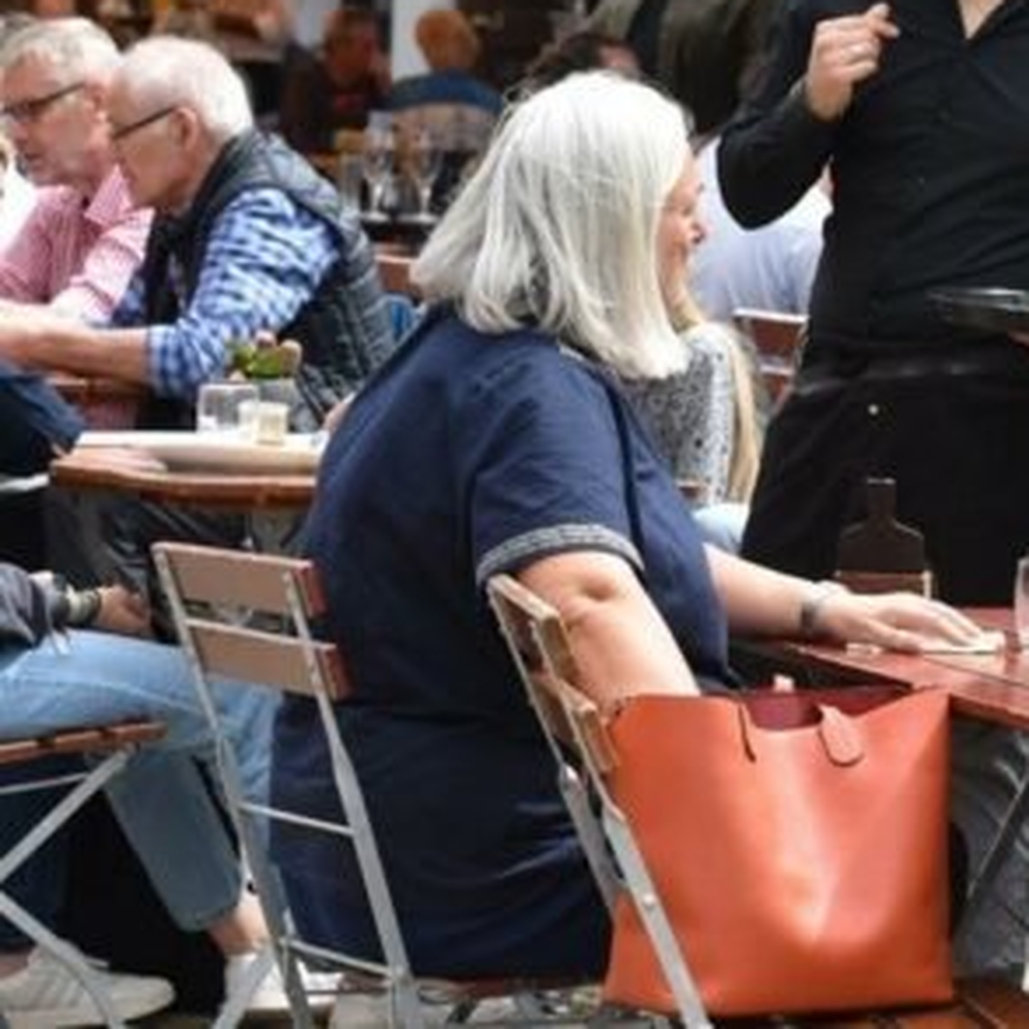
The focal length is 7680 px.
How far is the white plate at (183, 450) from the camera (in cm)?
1178.3
